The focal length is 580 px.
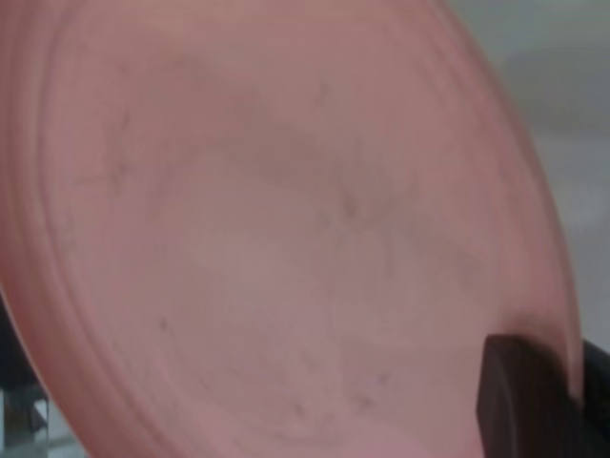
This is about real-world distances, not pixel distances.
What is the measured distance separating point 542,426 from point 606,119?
0.377 ft

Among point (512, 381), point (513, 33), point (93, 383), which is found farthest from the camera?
point (93, 383)

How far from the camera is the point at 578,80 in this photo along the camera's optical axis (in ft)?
0.577

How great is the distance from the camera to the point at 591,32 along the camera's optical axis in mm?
171

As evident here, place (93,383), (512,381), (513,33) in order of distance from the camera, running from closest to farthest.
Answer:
1. (512,381)
2. (513,33)
3. (93,383)

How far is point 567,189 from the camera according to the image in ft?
0.594

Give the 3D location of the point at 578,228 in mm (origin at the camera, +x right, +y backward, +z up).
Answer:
(85, -179, 2)

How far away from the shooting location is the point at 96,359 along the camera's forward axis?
235 mm

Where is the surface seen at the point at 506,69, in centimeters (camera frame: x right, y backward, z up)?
(6.8, -19.3, 5.4)

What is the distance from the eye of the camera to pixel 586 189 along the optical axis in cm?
17.7

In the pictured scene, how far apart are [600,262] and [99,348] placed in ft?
0.604

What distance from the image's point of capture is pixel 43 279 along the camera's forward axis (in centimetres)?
23.3

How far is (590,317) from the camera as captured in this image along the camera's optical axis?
0.179m

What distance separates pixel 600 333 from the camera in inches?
6.95

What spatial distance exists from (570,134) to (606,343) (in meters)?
0.064

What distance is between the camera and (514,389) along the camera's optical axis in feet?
0.327

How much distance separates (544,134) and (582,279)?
0.047 meters

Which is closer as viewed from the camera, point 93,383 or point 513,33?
point 513,33

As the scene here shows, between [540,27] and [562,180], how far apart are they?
0.049m

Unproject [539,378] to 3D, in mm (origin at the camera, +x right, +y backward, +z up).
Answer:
(43, -104, -26)

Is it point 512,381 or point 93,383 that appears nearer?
point 512,381

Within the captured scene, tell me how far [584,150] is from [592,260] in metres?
0.033
